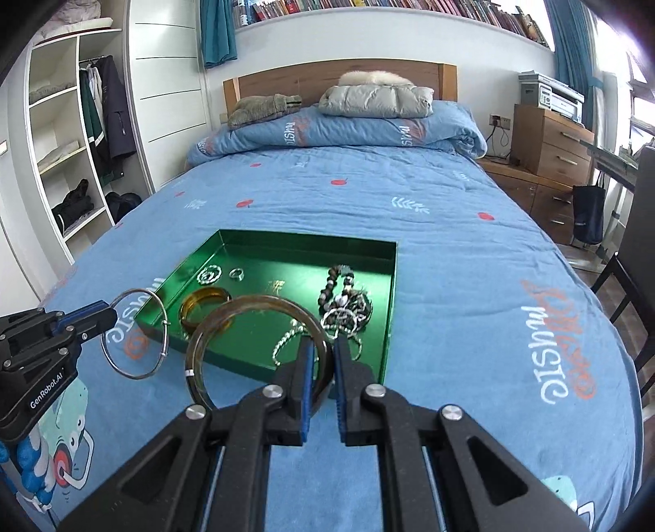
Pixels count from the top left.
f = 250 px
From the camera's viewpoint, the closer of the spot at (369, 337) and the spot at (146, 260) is the spot at (369, 337).
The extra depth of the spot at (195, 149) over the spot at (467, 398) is 96.5 cm.
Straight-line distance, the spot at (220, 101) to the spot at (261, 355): 200.0 cm.
